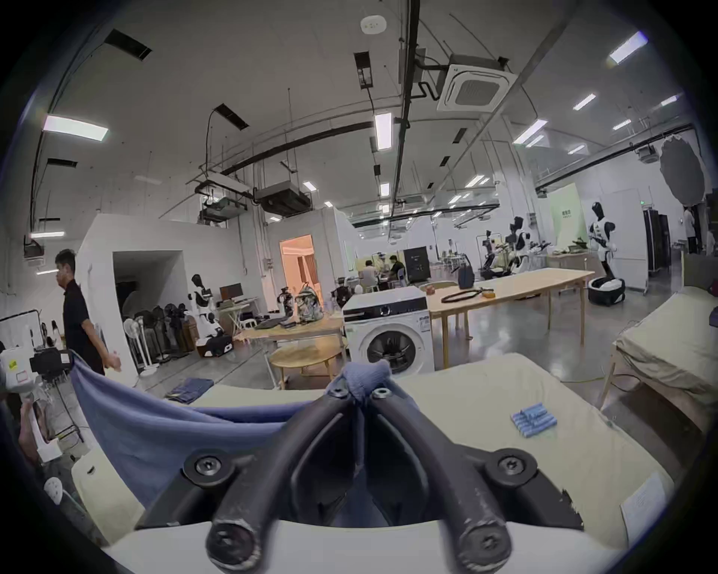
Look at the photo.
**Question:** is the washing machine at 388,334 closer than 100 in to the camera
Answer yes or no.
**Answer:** yes

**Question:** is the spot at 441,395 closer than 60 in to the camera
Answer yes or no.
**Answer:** yes

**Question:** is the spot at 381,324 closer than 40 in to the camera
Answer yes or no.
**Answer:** no

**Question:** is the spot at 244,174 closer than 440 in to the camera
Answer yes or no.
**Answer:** yes

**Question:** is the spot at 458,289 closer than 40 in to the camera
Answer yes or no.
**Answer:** no

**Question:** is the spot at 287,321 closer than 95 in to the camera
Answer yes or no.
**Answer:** yes

